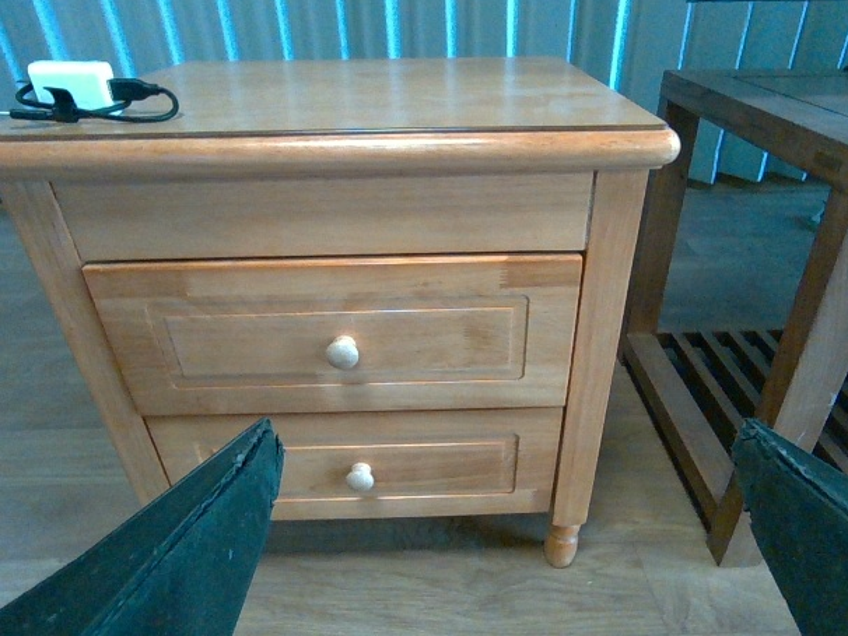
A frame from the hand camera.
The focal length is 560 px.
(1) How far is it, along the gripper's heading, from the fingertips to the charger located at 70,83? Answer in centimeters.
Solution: 32.8
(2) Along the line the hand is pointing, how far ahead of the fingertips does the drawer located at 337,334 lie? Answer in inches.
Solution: 11.3
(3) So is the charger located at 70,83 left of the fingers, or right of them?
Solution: left
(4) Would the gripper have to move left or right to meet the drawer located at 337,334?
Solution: left
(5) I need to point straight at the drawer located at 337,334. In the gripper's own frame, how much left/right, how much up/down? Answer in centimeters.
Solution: 9.5 left / 16.5 down
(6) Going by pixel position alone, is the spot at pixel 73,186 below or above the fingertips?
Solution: above
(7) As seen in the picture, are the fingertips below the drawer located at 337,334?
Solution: yes
